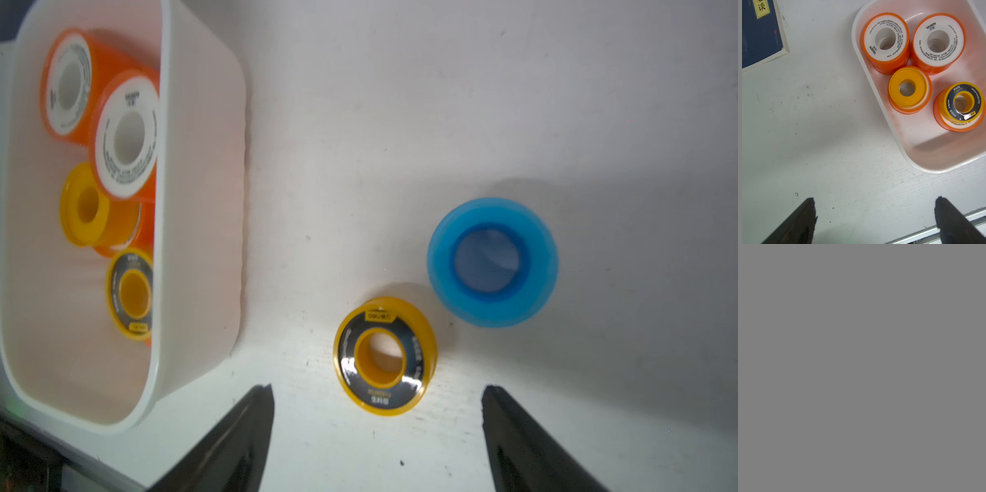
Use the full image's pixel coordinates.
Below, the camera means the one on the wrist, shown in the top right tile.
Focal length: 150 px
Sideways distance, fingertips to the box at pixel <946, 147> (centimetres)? 11.0 centimetres to the right
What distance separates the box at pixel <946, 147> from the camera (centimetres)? ~24.7 centimetres
